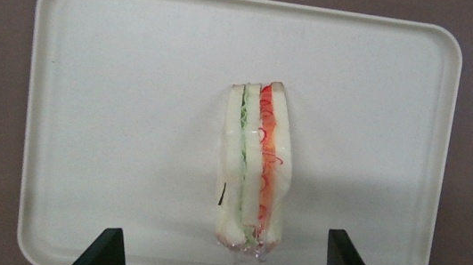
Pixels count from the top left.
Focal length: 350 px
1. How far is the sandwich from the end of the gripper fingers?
3.7 inches.
